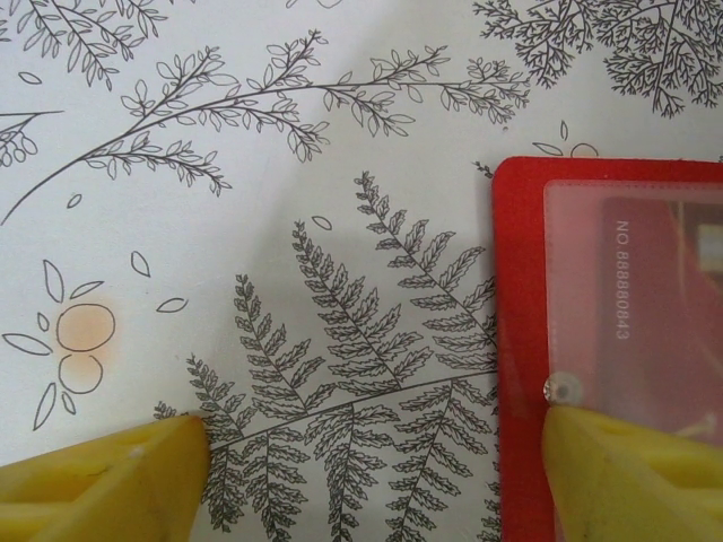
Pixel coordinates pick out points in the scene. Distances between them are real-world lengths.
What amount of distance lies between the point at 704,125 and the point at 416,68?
77 millimetres

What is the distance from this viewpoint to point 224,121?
4.22 inches

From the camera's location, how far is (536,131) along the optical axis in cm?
11.1

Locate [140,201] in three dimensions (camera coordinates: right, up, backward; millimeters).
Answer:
(-53, 17, -103)

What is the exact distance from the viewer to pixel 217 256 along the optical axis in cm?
10.2

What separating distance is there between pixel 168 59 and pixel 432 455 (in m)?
0.114

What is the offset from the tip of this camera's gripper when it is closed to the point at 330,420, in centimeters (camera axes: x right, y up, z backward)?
(-1.0, 0.1, -0.4)

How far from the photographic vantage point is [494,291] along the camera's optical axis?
0.104 meters

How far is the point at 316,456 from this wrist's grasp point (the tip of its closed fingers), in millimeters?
14

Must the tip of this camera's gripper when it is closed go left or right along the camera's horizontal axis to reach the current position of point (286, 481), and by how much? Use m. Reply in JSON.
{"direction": "left", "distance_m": 0.019}

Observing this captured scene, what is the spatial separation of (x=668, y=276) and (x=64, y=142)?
146 millimetres

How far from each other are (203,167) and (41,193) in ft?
0.125

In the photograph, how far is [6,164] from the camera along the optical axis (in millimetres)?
103

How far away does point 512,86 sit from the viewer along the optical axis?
113mm

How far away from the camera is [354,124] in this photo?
0.109 m

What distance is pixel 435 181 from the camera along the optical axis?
4.23 inches

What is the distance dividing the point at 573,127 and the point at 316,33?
0.070 m

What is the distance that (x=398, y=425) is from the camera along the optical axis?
9.8 cm

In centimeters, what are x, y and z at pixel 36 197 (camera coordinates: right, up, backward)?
(-7.7, 1.8, -10.2)

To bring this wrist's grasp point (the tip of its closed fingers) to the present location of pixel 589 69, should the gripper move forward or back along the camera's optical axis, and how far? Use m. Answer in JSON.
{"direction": "forward", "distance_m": 0.021}

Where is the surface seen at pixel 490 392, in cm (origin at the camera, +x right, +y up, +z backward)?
(2.9, -2.8, -10.0)

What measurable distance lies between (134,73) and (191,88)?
0.57 inches
